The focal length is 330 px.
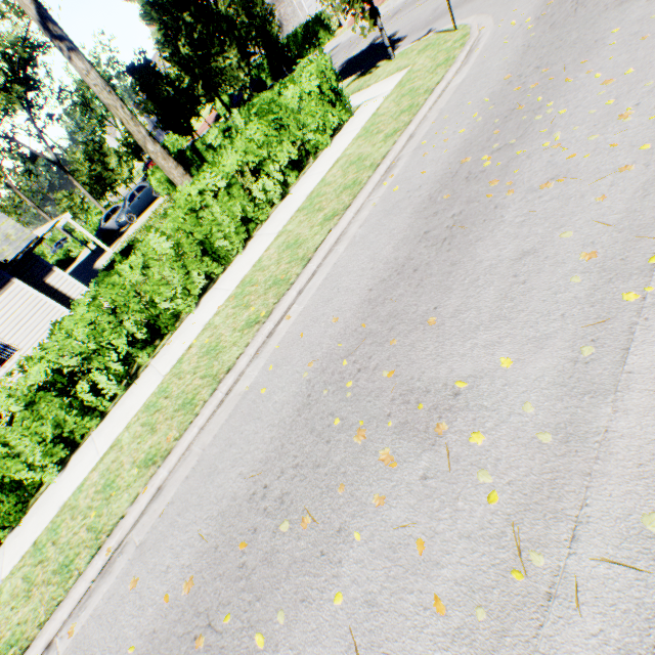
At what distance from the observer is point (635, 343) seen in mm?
2535

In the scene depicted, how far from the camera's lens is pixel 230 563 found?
11.0ft

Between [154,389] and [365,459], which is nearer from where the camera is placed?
[365,459]

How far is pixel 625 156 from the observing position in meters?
3.62

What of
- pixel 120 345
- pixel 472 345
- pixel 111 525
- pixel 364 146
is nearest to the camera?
pixel 472 345

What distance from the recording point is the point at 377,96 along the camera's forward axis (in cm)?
973

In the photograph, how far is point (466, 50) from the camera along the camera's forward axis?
7.96 meters

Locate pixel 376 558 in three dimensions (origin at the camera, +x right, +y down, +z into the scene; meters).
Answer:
(0.39, 1.87, 2.65)

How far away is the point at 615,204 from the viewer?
3340 mm

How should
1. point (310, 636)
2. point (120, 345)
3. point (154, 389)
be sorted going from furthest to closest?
point (120, 345) → point (154, 389) → point (310, 636)

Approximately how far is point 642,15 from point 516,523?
753cm

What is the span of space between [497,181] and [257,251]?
515 cm

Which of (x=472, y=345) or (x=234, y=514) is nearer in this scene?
(x=472, y=345)

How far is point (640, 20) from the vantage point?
4.94m

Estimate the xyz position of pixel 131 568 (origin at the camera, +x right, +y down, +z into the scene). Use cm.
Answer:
(-245, 302, 410)

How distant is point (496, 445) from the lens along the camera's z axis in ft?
8.68

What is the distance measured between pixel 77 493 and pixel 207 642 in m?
4.23

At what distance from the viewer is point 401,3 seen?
17.3 m

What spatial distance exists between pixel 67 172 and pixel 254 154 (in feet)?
104

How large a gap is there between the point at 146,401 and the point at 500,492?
20.2ft

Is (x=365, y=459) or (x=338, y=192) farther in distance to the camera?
(x=338, y=192)

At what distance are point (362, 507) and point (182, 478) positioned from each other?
2895 millimetres

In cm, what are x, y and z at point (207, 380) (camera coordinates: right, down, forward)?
(-203, 89, 554)
